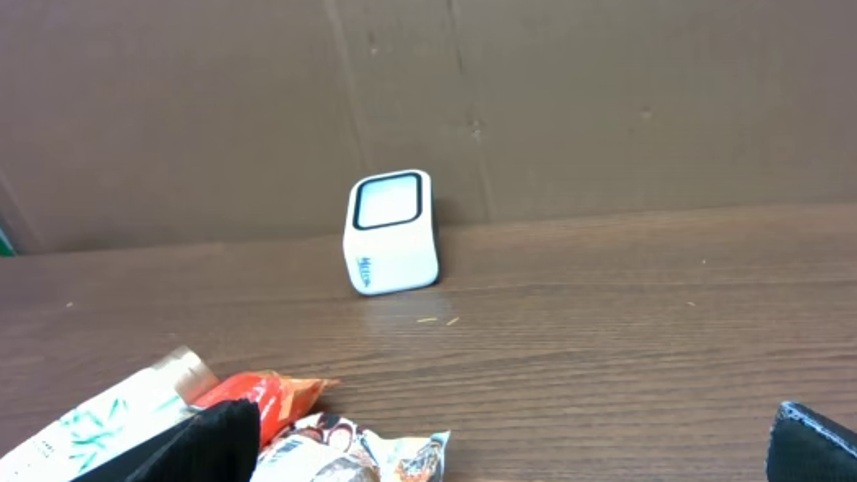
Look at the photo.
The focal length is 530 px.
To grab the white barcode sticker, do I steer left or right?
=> Left
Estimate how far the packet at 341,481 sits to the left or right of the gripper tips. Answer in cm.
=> 8.8 centimetres left
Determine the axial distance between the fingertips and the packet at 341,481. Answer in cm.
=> 12.5 centimetres
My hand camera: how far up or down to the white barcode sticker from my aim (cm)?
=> 16.3 centimetres down
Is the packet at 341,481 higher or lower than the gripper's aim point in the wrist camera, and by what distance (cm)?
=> 16.0 centimetres down
